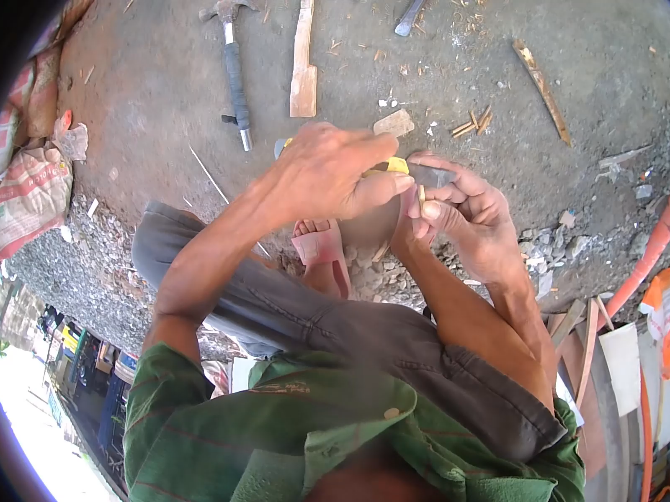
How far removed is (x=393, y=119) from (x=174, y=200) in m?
0.55

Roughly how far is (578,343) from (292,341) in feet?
3.88

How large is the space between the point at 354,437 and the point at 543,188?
1.819 ft

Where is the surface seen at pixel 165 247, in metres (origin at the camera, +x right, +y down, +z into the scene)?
(-0.229, -0.006, 0.292)

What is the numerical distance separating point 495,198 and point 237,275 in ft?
1.04

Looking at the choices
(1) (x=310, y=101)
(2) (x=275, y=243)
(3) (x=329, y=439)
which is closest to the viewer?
(3) (x=329, y=439)

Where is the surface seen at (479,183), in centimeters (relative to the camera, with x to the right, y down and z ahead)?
(11.8, -5.8, 18.5)

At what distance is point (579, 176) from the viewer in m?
0.34

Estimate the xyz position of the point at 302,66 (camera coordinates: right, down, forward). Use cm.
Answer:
(-5.7, -27.4, 31.0)

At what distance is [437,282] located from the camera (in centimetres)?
35.1

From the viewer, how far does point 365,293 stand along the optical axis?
699 millimetres

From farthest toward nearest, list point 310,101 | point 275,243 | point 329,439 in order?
point 275,243 → point 310,101 → point 329,439

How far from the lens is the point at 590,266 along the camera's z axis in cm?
49.6

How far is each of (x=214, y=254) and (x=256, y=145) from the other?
10.86 inches

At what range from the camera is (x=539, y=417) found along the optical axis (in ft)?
0.41

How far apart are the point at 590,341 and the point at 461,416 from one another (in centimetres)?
98.1

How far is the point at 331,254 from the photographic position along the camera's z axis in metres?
0.56

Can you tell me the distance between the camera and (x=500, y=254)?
0.612ft

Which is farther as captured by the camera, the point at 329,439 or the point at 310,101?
the point at 310,101

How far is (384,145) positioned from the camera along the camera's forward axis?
19.7cm

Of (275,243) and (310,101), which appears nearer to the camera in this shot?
(310,101)

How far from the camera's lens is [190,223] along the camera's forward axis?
1.108 ft
